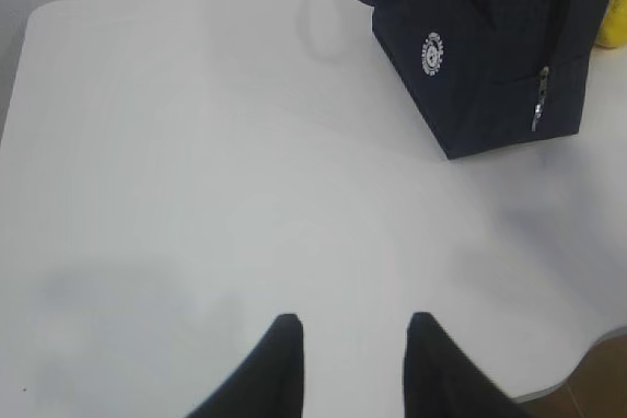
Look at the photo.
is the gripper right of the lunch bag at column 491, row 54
nope
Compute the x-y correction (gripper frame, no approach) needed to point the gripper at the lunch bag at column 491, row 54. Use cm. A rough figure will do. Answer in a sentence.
Aligning the claw with the lunch bag at column 491, row 54 in the end effector's frame takes 10 centimeters right and 4 centimeters up.
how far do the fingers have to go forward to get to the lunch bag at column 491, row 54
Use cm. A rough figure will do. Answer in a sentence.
The remaining forward travel before the fingers are even with the lunch bag at column 491, row 54 is 30 centimeters.
